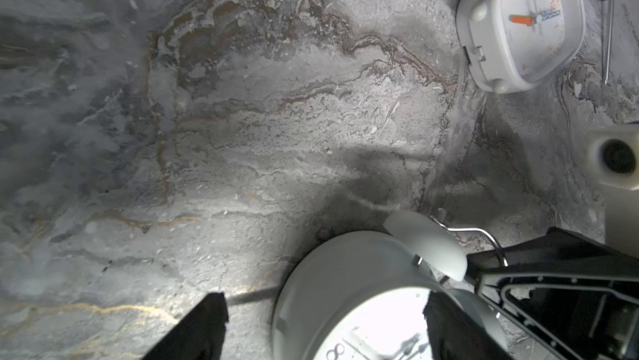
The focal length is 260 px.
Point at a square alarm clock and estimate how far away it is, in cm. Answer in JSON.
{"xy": [521, 12], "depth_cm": 20.3}
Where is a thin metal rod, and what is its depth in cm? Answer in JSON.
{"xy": [611, 1], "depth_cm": 34.1}
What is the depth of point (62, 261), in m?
0.118
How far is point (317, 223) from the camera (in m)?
0.175
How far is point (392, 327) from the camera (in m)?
0.134
